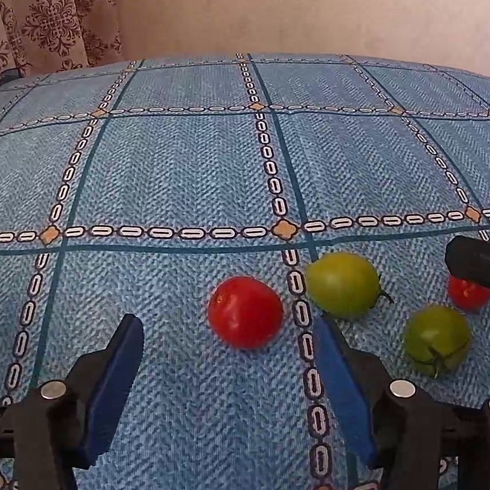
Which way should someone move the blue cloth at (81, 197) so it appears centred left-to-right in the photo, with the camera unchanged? Right.
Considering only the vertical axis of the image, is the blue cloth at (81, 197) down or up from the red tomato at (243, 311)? Up.
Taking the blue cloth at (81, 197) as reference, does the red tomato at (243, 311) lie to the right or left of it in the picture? Right.
